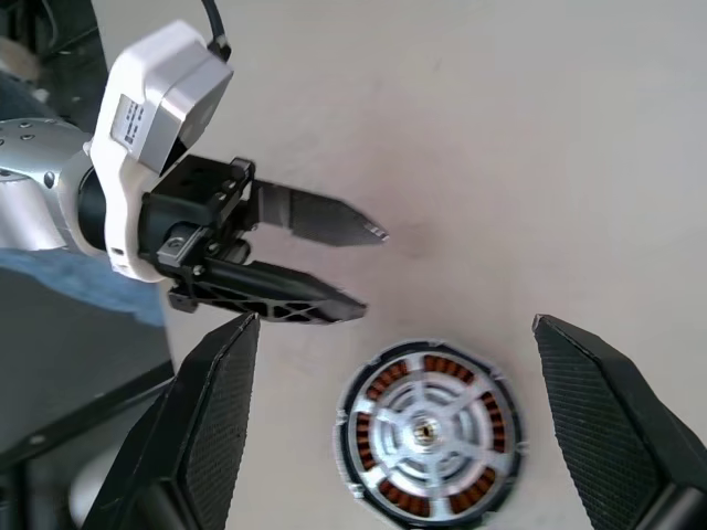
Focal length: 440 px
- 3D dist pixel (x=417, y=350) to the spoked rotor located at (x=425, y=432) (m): 0.04
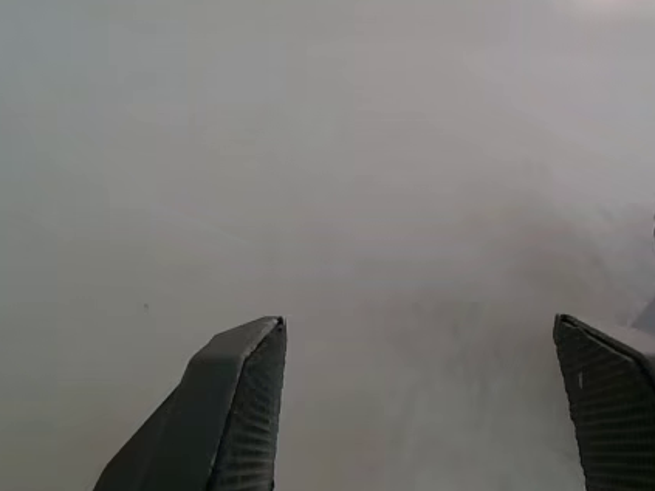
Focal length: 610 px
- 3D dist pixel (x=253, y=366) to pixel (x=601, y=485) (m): 0.05
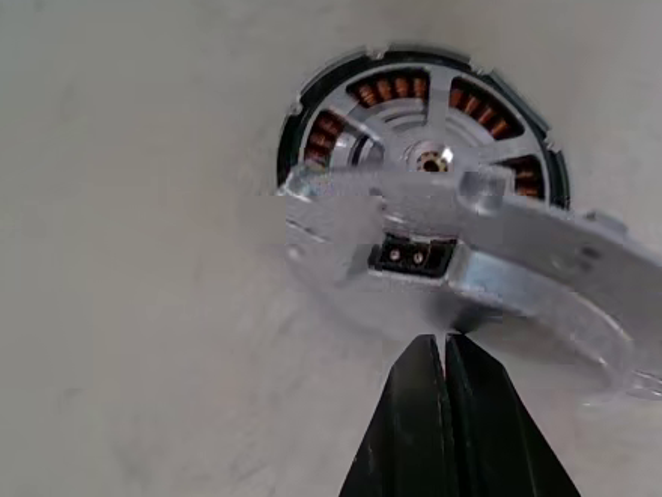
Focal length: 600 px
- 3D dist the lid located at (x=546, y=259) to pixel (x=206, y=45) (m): 0.16
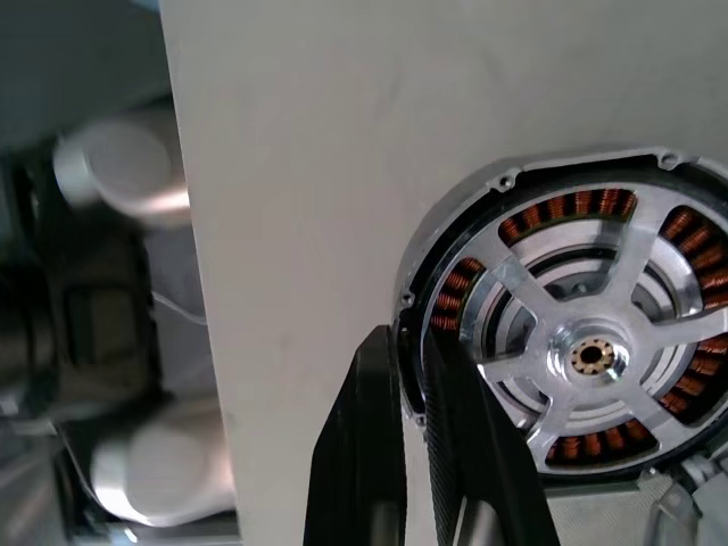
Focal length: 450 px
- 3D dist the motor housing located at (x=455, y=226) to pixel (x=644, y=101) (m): 0.08
